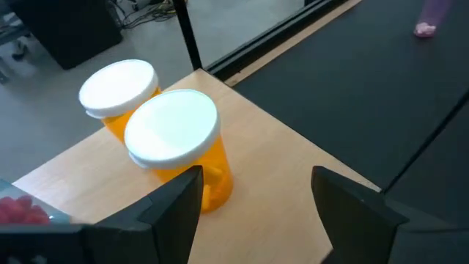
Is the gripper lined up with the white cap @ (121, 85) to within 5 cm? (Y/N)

N

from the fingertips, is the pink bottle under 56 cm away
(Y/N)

Y

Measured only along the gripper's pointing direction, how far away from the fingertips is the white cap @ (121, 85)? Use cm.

4.0 cm

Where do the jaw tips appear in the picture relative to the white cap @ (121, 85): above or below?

below

